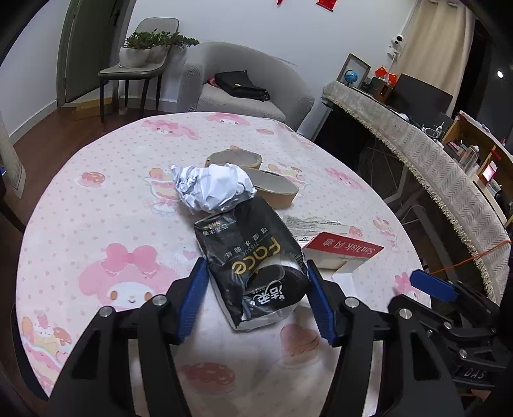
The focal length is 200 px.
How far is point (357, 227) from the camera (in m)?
0.22
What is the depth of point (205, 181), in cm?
12.0
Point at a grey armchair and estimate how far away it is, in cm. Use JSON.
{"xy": [291, 103], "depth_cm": 95.7}
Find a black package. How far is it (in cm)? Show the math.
Pixel: (237, 239)
Edge pixels: (213, 278), (299, 246)
Span in the image = sqrt((299 - 213)^2 + (278 - 246)^2) = 92 px
Physical span: about 5.3 cm
Distance from the camera = focal length * physical span / span in the image = 200 * 5.3 / 92 = 11.5 cm
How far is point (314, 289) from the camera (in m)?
0.09
